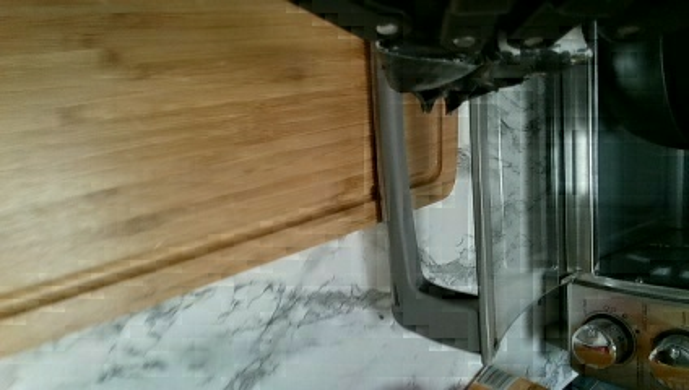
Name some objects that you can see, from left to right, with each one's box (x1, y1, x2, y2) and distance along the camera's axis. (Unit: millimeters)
wooden cutting board: [0, 0, 457, 354]; 229 mm
black pan: [598, 29, 689, 150]; 369 mm

